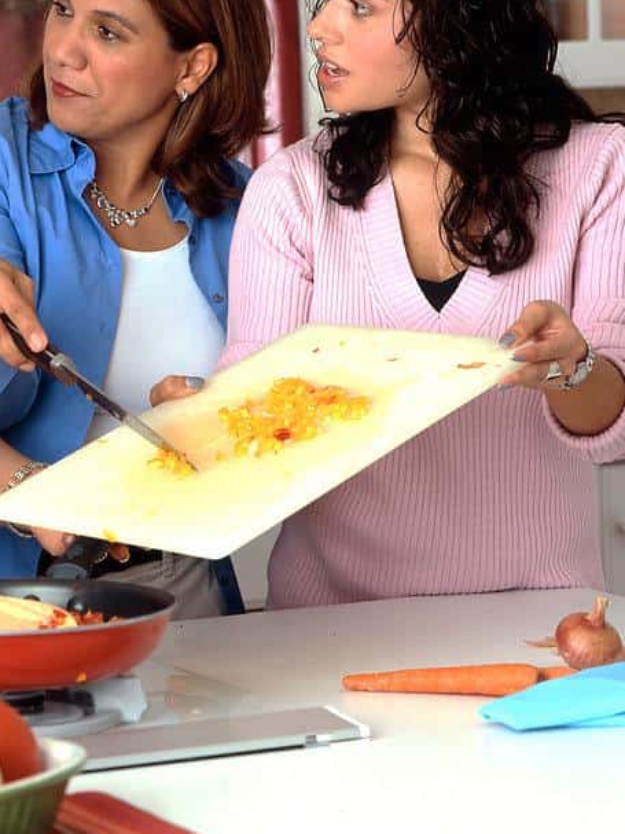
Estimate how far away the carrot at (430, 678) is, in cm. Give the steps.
Opposite edges: (341, 680), (544, 680)
Real size ≈ 13.6 cm
Size in pixels = 544 - 341 = 203 px
Focal length ≈ 2910 px
Depth = focal length · real size / size in pixels = 2910 · 13.6 / 203 = 195.0 cm
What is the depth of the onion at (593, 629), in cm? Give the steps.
Opposite edges: (595, 599), (620, 659)
Real size ≈ 4.5 cm
Size in pixels = √((620 - 595)² + (659 - 599)²) = 65 px
Depth = focal length · real size / size in pixels = 2910 · 4.5 / 65 = 201.5 cm
